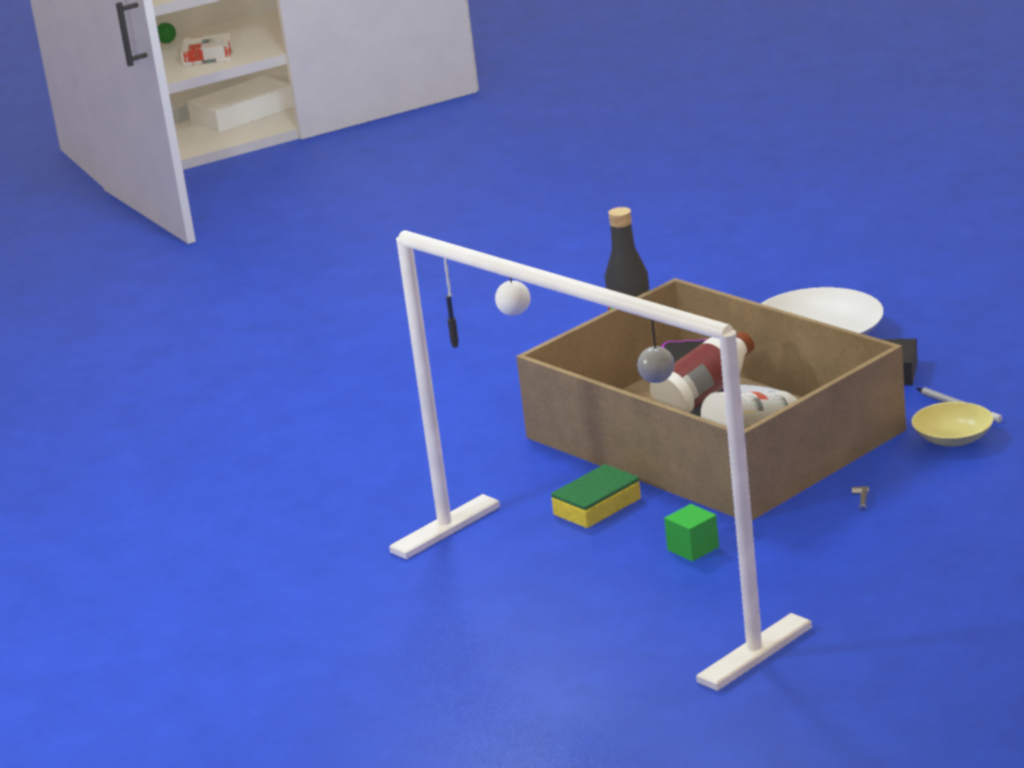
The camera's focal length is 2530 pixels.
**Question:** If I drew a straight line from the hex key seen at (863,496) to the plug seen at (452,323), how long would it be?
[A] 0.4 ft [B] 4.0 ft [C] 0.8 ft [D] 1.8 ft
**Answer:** D

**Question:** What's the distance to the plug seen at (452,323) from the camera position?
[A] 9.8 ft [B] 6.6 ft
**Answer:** A

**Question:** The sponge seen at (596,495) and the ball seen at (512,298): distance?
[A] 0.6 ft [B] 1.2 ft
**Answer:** B

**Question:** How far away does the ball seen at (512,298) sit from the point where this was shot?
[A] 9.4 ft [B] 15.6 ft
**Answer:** A

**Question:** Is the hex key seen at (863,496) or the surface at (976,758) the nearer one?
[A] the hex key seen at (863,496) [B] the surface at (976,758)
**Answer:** B

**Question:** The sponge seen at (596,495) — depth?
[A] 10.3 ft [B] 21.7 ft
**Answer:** A

